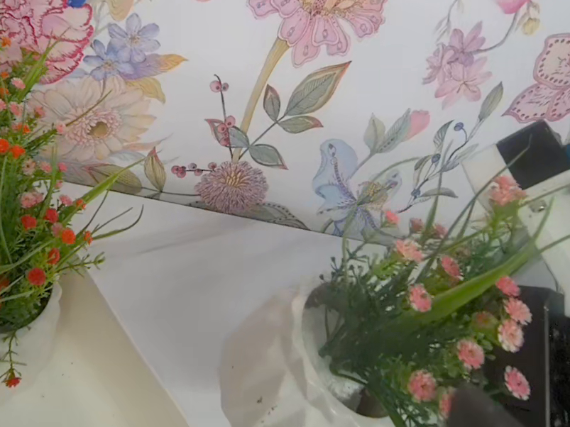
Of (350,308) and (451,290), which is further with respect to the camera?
(350,308)

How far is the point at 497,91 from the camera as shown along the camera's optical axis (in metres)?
0.58

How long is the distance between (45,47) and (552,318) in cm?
41.9

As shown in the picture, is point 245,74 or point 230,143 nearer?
point 245,74

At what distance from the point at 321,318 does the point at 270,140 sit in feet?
1.02

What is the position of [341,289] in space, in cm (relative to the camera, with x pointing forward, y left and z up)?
(25.1, -2.6, -3.3)

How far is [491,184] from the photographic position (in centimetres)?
25.9

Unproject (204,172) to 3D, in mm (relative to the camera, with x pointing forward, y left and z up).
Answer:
(551, 96, 46)

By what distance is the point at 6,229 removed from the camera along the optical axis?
0.25 metres

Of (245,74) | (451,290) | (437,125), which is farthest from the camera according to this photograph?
(437,125)

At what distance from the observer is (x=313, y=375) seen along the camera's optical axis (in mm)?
260

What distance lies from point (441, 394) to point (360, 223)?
18.64 inches

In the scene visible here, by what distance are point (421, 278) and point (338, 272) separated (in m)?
0.04

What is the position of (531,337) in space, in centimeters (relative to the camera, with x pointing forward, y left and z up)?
(22.4, -10.0, -4.6)

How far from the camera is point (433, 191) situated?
0.67 meters

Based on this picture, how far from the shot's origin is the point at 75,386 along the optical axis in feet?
1.22

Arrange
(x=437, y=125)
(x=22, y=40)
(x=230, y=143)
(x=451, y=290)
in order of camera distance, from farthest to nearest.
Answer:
(x=437, y=125), (x=230, y=143), (x=22, y=40), (x=451, y=290)

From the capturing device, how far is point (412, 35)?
496 mm

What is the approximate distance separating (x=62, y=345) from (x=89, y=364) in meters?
0.03

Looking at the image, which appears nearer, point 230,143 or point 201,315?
point 201,315

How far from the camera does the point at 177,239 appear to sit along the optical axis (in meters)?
0.53

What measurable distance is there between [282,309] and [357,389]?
54mm

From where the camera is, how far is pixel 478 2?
0.49m
